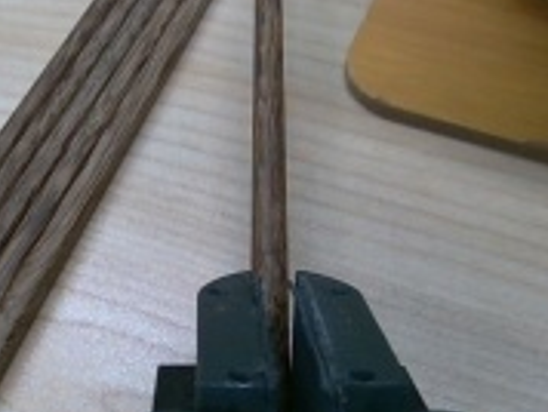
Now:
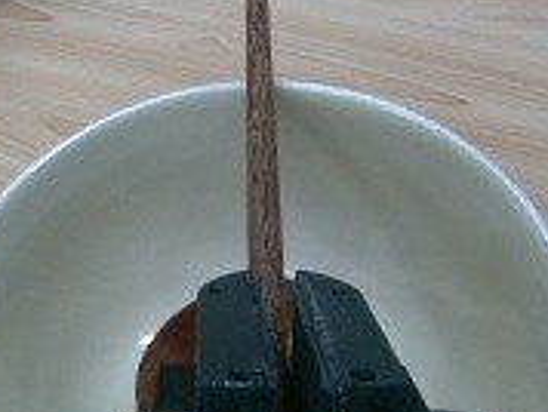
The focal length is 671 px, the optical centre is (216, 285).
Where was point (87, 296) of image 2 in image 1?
out of view
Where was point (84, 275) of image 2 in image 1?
out of view
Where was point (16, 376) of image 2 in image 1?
out of view
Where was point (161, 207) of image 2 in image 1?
out of view
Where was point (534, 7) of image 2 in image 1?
out of view
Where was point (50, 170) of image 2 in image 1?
out of view
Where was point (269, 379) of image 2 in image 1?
on the gripper
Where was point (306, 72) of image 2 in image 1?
out of view
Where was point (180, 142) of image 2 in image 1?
out of view
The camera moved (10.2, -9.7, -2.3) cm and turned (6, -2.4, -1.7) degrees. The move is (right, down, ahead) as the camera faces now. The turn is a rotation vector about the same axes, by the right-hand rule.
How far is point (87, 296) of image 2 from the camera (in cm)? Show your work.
In image 1: out of view, so can't triangulate
Depth by eye ≈ 16.6 cm
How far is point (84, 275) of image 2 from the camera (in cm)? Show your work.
In image 1: out of view, so can't triangulate
Depth by eye ≈ 16.4 cm
